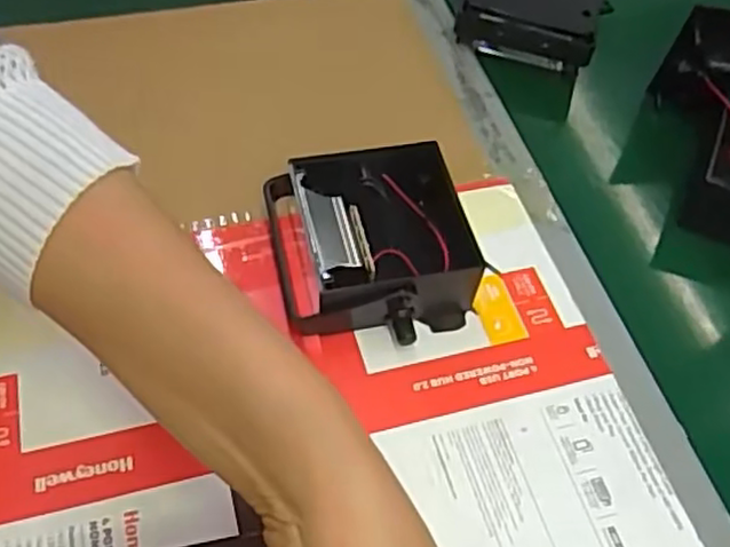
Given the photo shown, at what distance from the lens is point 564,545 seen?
328 millimetres

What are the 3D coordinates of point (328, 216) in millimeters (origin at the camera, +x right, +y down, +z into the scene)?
(-18, -29, 390)

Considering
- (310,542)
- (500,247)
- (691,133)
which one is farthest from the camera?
(691,133)

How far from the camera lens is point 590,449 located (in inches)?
13.97

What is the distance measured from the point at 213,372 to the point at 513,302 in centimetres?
19.8

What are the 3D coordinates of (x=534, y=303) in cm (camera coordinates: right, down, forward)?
(8.9, 1.6, 40.1)

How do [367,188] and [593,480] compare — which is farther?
[367,188]

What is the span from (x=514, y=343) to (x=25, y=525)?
0.24 m

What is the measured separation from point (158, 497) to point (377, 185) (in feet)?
0.61

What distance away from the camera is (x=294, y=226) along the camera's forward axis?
416 millimetres

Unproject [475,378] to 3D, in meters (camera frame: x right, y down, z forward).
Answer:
(0.054, 0.051, 0.373)

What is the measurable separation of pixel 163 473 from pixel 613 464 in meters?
0.20

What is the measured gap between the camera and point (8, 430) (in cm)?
34.1

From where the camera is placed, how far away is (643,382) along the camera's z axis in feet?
1.25

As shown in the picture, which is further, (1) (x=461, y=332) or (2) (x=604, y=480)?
(1) (x=461, y=332)

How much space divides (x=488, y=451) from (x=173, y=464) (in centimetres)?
14.1

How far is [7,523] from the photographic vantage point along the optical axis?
0.32 m

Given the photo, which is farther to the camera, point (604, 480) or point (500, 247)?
point (500, 247)

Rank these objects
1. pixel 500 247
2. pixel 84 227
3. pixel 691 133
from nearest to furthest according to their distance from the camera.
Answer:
pixel 84 227
pixel 500 247
pixel 691 133

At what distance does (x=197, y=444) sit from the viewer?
26.1cm

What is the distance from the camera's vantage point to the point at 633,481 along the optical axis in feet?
1.14

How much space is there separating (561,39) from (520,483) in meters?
0.30

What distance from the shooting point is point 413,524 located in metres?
0.24
